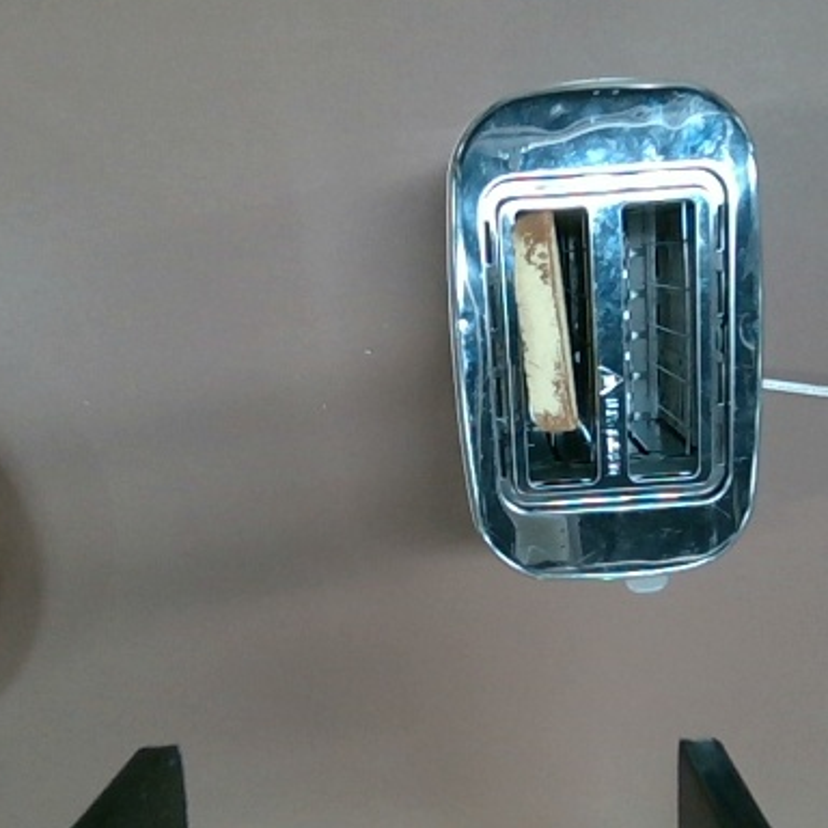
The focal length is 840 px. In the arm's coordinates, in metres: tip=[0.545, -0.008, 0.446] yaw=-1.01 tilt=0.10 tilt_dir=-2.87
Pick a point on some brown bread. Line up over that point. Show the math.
Brown bread: pixel (537, 320)
Going straight down, the gripper lands at: (477, 457)
Offset right in the picture ≈ 0.031 m
Offset up in the picture ≈ 0.069 m
Picture right, in the arm's axes = (cos(yaw), sin(yaw)) = (cos(-1.01), sin(-1.01)) = (0.532, -0.847)
Picture up, in the arm's axes = (-sin(yaw), cos(yaw)) = (0.847, 0.532)
Move = offset right × picture right + offset up × picture up = 0.031 × (0.532, -0.847) + 0.069 × (0.847, 0.532) = (0.075, 0.010) m
Goal = tip + move = (0.545, -0.008) + (0.075, 0.010) = (0.620, 0.002) m
Length of the move = √(0.075² + 0.010²) = 0.076 m
Lined up to begin with (within 0.02 m)? 0.076 ≥ 0.02, so no
